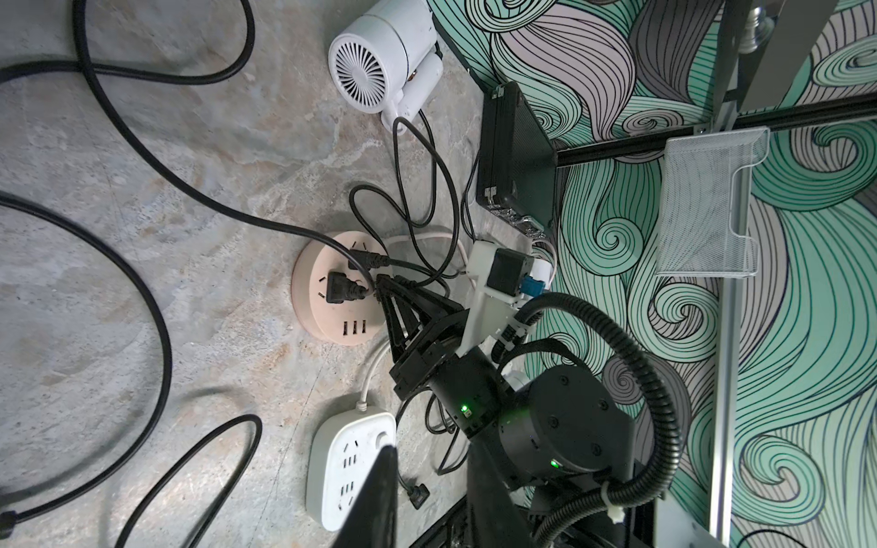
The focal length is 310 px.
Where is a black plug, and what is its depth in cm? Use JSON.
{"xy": [342, 290], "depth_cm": 29.3}
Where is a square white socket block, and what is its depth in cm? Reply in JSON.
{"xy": [351, 436], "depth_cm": 31.2}
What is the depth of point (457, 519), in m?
0.534
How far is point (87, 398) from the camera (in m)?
0.184
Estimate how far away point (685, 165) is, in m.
0.648
